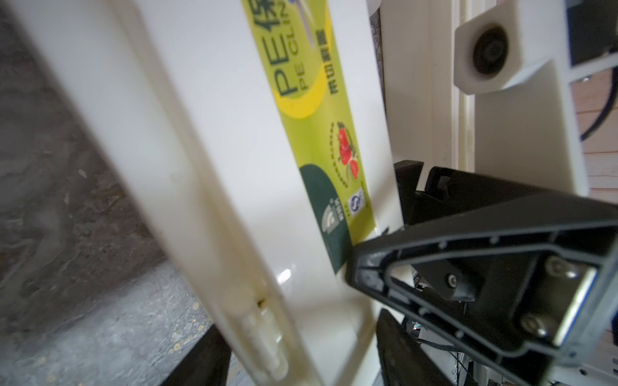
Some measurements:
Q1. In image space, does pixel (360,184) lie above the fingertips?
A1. yes

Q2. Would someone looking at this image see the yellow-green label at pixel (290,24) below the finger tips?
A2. no

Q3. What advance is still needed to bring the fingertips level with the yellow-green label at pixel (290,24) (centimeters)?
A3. 1.1

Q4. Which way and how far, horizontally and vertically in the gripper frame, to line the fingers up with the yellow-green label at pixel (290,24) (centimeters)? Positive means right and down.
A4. (-0.4, -10.1)

